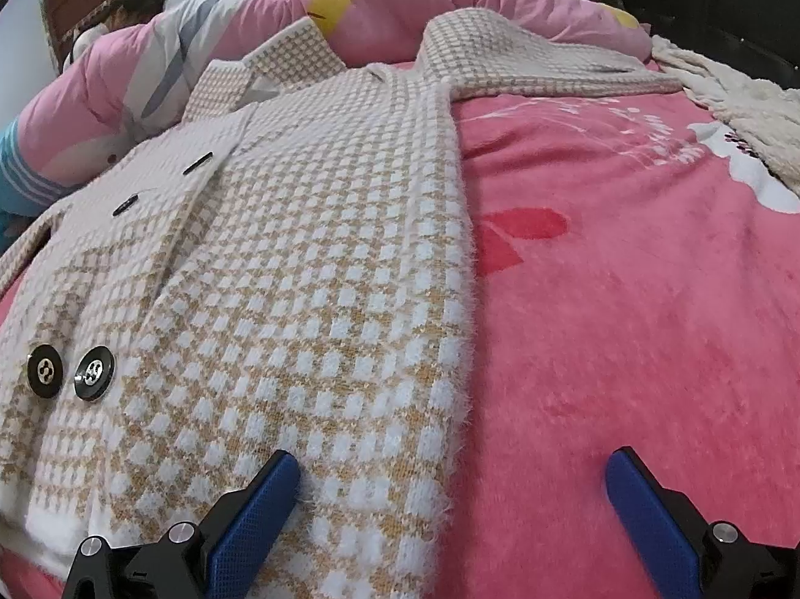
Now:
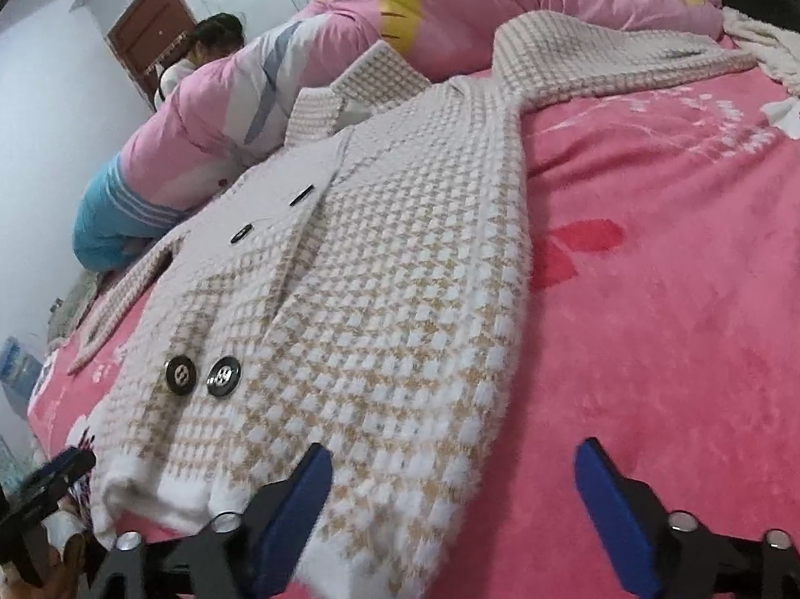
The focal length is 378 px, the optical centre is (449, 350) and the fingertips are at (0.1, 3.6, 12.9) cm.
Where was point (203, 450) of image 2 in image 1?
[72, 473]
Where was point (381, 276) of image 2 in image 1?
[287, 254]
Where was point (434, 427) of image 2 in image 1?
[379, 443]
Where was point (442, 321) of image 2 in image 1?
[372, 309]
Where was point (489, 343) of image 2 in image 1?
[439, 333]
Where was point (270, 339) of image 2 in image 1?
[152, 325]
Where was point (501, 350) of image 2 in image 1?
[455, 342]
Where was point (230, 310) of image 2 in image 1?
[104, 290]
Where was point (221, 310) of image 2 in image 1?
[95, 291]
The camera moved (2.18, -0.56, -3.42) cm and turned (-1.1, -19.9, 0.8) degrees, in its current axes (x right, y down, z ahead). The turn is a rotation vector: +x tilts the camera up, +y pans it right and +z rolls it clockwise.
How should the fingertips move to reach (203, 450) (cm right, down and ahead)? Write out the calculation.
Same point in image 1: (72, 473)
Lens distortion: too large to triangulate
Depth ≈ 16.9 cm
Right of the camera ≈ -13.5 cm
Down from the camera ≈ 5.5 cm
Offset = (right, down, depth) - fingertips = (-13.5, 5.5, 16.9) - (0.1, 3.6, 12.9) = (-13.6, 1.9, 4.0) cm
Is that point where the fingertips would close? no
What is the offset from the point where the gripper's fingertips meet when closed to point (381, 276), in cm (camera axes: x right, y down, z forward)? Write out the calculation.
Same point in image 1: (287, 254)
Lens distortion: too large to triangulate
Depth ≈ 21.1 cm
Right of the camera = (x - centre x) × depth / focal length = (381 - 449) × 21.1 / 378 = -3.8 cm
Down from the camera = (y - centre y) × depth / focal length = (276 - 350) × 21.1 / 378 = -4.1 cm
Offset = (right, down, depth) - fingertips = (-3.8, -4.1, 21.1) - (0.1, 3.6, 12.9) = (-3.9, -7.7, 8.2) cm
Is that point where the fingertips would close? no
